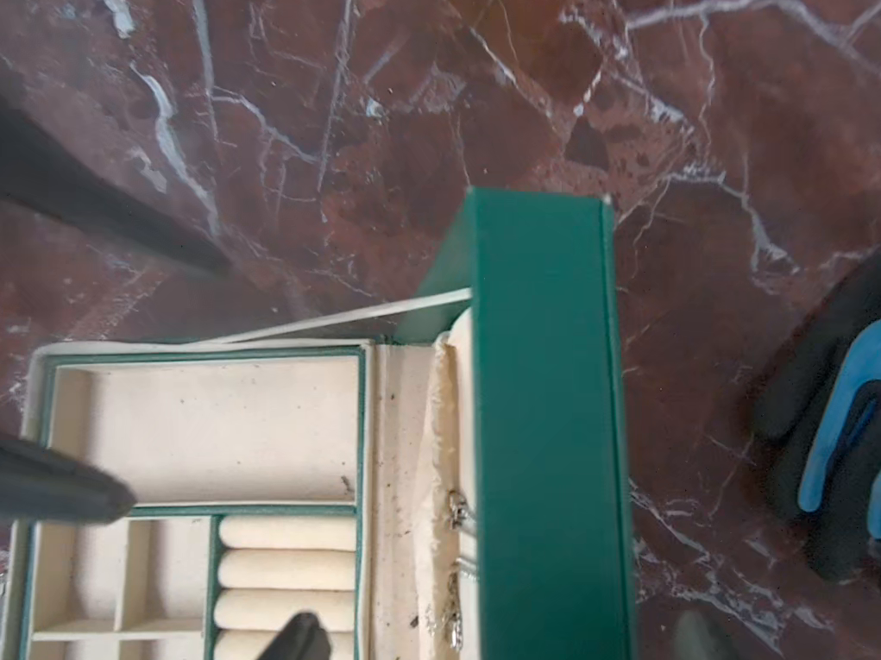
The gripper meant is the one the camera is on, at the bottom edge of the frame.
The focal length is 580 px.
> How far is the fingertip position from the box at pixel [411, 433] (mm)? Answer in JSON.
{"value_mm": 166}
